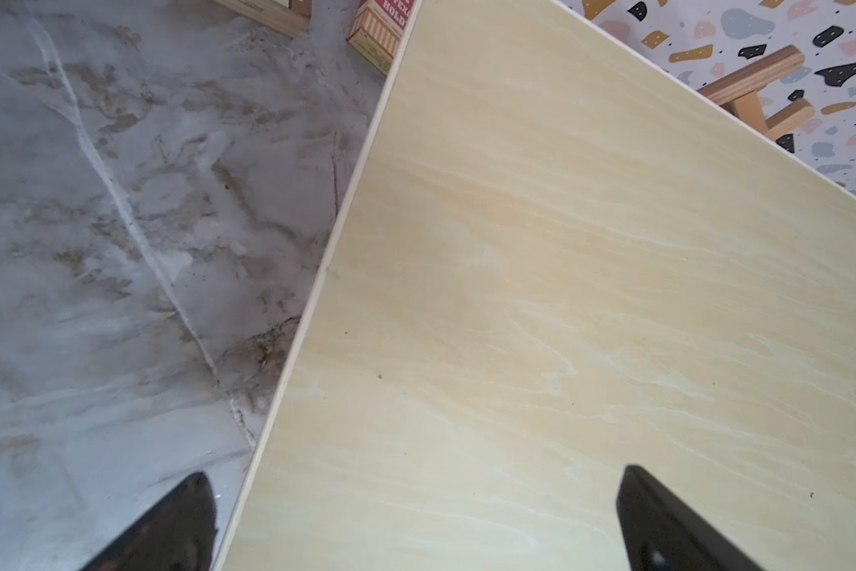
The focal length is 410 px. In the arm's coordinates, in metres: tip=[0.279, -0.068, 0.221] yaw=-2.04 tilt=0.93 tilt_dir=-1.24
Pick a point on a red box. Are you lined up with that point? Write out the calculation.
Red box: at (385, 13)
Where the gripper would land, going straight down: (296, 435)
Gap right in the picture ~ 0.125 m
Gap up in the picture ~ 0.276 m
Picture right, in the arm's axes = (cos(yaw), sin(yaw)) = (cos(-2.04), sin(-2.04)) = (-0.452, -0.892)
Picture up, in the arm's axes = (-sin(yaw), cos(yaw)) = (0.892, -0.452)
Move = gap right * picture right + gap up * picture up = 0.125 * (-0.452, -0.892) + 0.276 * (0.892, -0.452) = (0.190, -0.236) m
Goal = tip + move = (0.279, -0.068) + (0.190, -0.236) = (0.469, -0.304) m
Length of the move = sqrt(0.190**2 + (-0.236)**2) = 0.303 m
Lined up (within 0.02 m)? 0.303 >= 0.02, so no
